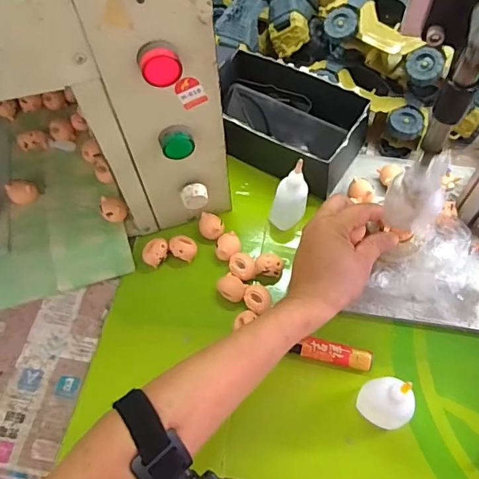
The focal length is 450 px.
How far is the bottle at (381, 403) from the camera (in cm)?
38.7
